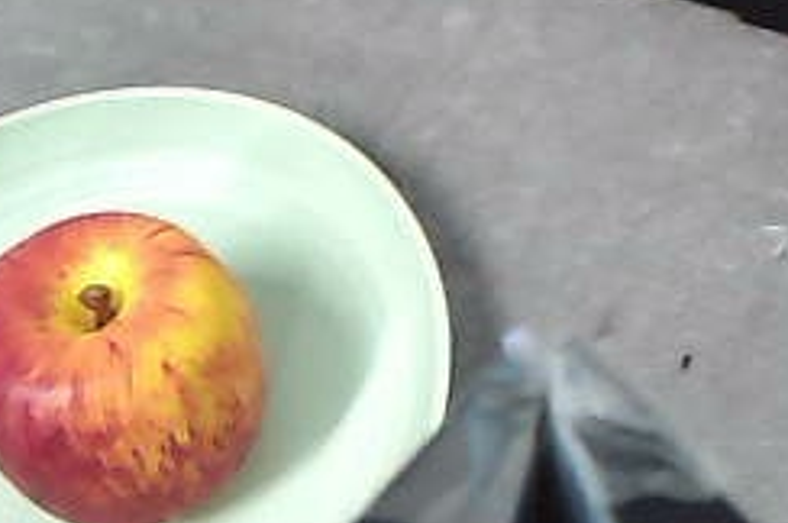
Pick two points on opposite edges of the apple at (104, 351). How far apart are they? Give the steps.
True span: about 7.7 cm
Edge pixels: (43, 229), (183, 509)
Span in the image = sqrt((183 - 43)^2 + (509 - 229)^2) = 313 px
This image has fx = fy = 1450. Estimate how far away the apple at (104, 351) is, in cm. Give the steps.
Distance from the camera = focal length * true span / span in the image = 1450 * 7.7 / 313 = 35.7 cm
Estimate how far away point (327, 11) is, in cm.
48.2
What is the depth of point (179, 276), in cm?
34.6
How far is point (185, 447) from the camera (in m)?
0.337
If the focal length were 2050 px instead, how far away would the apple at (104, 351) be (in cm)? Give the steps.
Distance from the camera = focal length * true span / span in the image = 2050 * 7.7 / 313 = 50.4 cm
